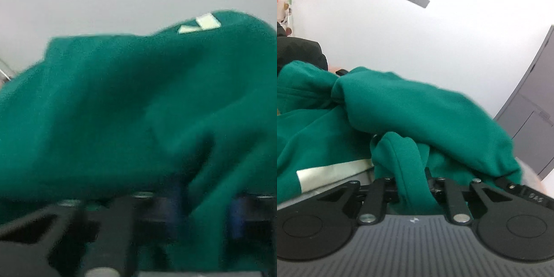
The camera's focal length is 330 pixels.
pixel (257,2) depth (from camera) ... 1.2 m.
pixel (13,43) camera distance ... 1.6 m.
measured depth of pixel (0,25) ... 1.6 m.
pixel (108,17) z-depth ... 1.4 m.
pixel (139,23) z-depth ... 1.4 m.
estimated 3D distance, pixel (139,23) to pixel (13,43) ... 0.7 m.
